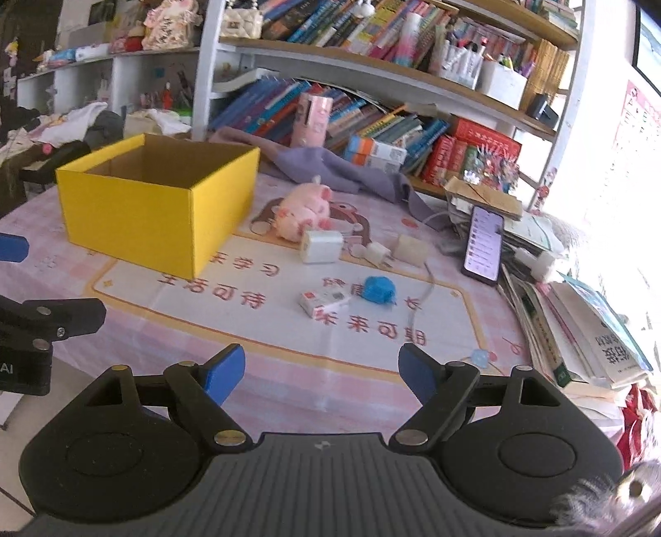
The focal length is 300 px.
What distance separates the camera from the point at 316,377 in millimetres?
280

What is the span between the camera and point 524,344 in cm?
37.5

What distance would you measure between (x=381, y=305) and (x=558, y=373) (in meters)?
0.28

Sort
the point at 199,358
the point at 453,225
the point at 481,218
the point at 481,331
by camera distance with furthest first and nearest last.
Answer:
the point at 453,225
the point at 481,218
the point at 481,331
the point at 199,358

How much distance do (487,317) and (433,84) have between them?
1.820ft

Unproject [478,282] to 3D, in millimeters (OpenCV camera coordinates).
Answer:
(275, 11, 486)

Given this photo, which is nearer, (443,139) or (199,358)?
(199,358)

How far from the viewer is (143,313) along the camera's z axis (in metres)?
0.29

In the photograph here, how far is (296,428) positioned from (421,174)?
75.0cm

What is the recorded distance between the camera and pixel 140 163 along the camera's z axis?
47.0 centimetres

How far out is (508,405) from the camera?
6.2cm

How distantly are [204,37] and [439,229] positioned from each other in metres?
0.74

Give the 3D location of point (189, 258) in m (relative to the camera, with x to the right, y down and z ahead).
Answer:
(-0.147, -0.019, 0.328)

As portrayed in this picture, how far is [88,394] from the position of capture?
61mm

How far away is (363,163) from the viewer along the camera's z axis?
0.73 meters

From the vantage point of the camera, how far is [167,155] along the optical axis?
0.47 m

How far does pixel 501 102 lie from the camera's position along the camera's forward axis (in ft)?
1.82

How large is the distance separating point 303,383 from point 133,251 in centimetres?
25.9

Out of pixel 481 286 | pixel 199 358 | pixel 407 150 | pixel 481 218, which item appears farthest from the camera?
pixel 407 150

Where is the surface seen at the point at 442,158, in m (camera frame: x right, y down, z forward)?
(0.331, -0.317, 0.743)

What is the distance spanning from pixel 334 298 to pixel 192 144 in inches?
13.70

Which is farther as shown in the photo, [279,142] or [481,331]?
[279,142]

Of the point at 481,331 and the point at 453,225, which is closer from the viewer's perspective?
the point at 481,331
